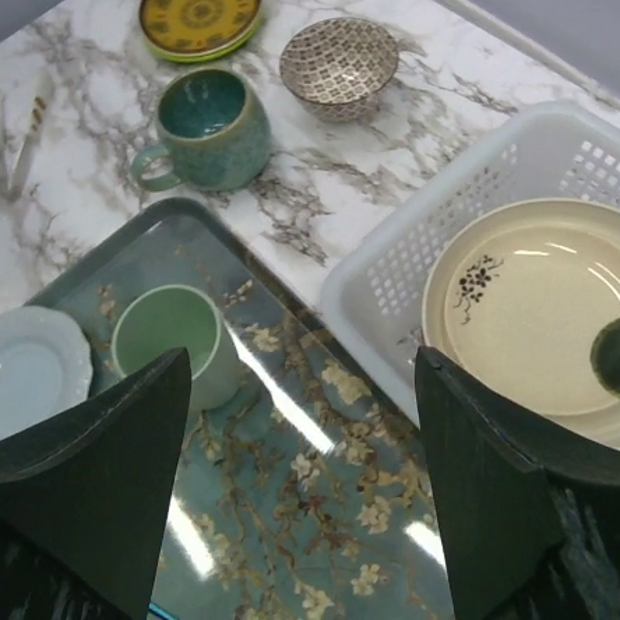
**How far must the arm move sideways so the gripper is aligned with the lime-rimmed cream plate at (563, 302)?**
189 mm to the right

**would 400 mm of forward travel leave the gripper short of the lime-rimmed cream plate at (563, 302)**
No

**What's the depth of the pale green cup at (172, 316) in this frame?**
414 mm

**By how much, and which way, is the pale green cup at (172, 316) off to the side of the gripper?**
107 mm to the left

